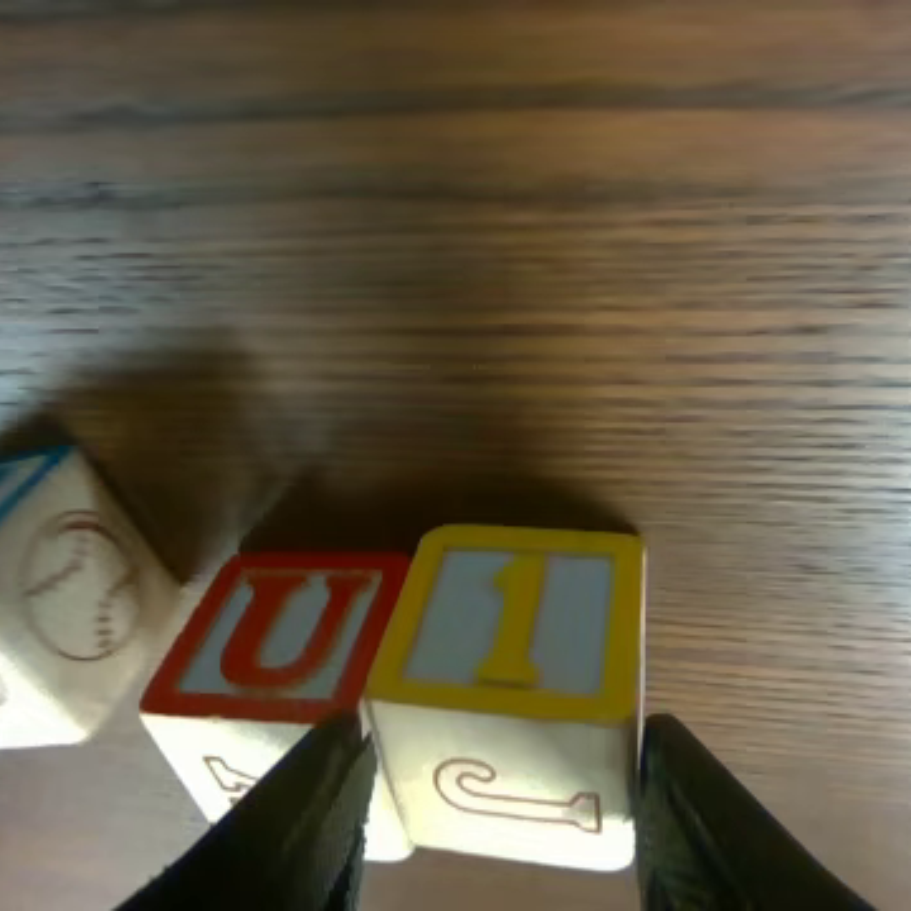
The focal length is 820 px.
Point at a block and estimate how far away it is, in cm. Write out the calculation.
Location: (264, 669)
Edges: (157, 741), (397, 555)
Apparent span = √((397 − 157)² + (741 − 555)²) = 304 px
Physical span ≈ 3.8 cm
Depth = focal length × physical span / apparent span = 820 × 3.8 / 304 = 10.2 cm
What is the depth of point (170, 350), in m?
0.106
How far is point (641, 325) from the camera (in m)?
0.092
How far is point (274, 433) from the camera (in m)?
0.111
